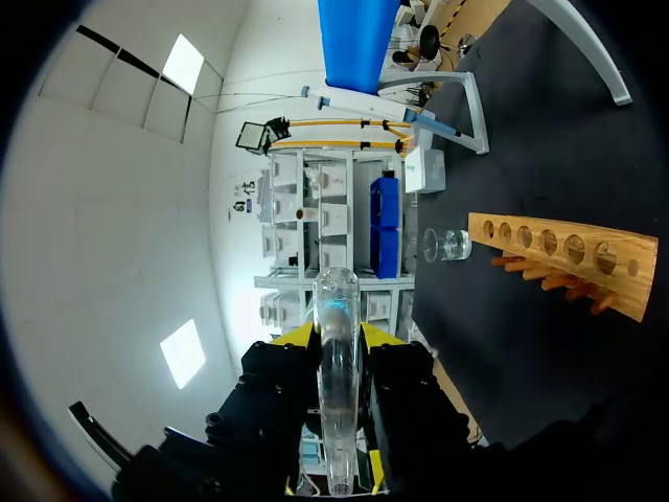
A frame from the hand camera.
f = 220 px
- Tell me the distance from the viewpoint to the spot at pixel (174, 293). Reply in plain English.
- The distance between the lens and the spot at pixel (174, 293) is 1.68 metres.
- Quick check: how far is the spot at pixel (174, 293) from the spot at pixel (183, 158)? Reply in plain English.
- Measured point to point, the spot at pixel (174, 293) and the spot at pixel (183, 158) are 1.37 metres apart.
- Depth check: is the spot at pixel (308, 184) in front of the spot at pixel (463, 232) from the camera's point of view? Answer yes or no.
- no
